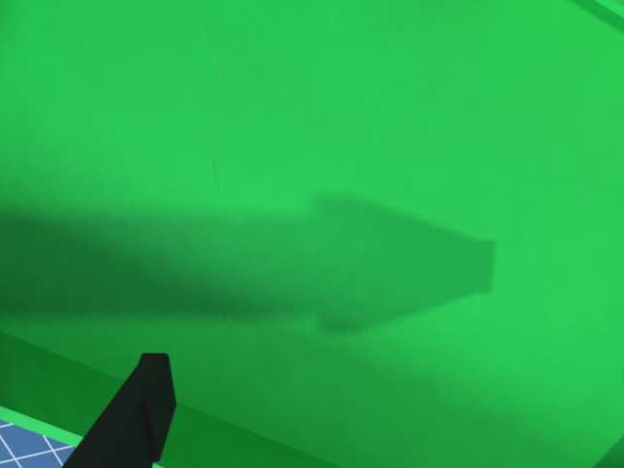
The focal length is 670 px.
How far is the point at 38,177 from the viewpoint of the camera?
0.599 ft

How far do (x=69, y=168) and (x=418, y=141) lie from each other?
0.093 metres

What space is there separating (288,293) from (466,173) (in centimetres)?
6.2

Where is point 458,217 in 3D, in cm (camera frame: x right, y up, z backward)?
(4.1, 0.4, -18.3)

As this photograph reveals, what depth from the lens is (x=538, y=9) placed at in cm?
15.8

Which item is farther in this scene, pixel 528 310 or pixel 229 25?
pixel 528 310

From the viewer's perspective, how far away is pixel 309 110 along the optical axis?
6.74 inches

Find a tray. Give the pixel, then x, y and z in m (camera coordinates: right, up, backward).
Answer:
[333,222], at (0.006, 0.003, -0.185)

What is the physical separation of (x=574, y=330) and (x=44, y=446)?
17.9 centimetres

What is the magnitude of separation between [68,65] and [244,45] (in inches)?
1.75

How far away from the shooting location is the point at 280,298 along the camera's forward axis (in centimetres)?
19.7

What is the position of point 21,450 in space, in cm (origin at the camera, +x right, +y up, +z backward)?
(-10.0, -7.5, -23.3)

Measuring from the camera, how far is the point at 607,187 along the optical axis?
0.177 m

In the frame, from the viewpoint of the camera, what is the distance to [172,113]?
173mm

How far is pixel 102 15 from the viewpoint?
16.3cm

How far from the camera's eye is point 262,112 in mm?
172
